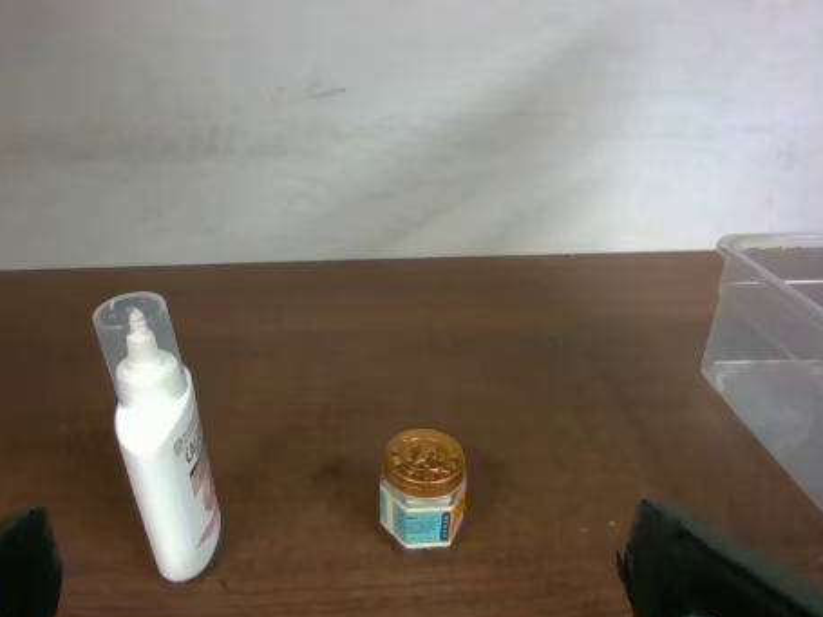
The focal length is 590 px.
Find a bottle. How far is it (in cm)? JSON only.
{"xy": [158, 424], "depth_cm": 24.0}
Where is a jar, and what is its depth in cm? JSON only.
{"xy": [424, 469], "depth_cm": 28.3}
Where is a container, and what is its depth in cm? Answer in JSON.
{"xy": [813, 359], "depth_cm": 30.8}
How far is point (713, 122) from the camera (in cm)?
55.2
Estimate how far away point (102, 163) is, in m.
0.58
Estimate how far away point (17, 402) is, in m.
0.43
